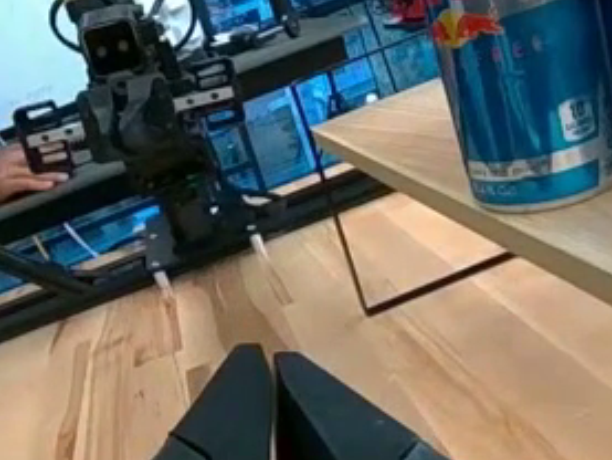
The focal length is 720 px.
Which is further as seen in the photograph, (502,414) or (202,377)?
(202,377)

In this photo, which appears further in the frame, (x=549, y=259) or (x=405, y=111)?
(x=405, y=111)

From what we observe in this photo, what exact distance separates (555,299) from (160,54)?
35.8cm

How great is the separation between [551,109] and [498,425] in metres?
0.205

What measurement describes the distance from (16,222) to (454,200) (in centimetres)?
98.9

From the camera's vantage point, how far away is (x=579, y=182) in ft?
0.829

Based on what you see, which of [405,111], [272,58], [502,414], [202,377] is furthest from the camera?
[272,58]

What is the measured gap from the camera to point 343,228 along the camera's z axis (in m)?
0.728

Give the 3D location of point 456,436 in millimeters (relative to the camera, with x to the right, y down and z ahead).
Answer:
(78, 110, 391)

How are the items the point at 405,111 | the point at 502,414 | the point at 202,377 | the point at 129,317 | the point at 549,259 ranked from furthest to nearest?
the point at 129,317 > the point at 202,377 > the point at 405,111 > the point at 502,414 > the point at 549,259

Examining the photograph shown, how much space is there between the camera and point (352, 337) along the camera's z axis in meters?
0.523

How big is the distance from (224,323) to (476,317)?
0.214m

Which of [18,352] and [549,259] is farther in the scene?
[18,352]

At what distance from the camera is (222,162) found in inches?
32.08

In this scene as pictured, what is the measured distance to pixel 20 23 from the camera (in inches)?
121.91

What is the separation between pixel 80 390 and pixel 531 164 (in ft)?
1.444

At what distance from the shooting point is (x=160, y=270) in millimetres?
742

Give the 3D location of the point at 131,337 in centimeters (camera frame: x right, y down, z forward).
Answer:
(-16.1, 9.8, 64.0)

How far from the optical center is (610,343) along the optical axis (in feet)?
1.403

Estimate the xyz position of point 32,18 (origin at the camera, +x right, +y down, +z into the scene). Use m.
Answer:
(-1.230, -0.947, 3.104)

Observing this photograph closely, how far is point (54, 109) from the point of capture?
57.2cm

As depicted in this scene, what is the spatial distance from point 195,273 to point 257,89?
497 millimetres

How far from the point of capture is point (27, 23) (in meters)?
3.105
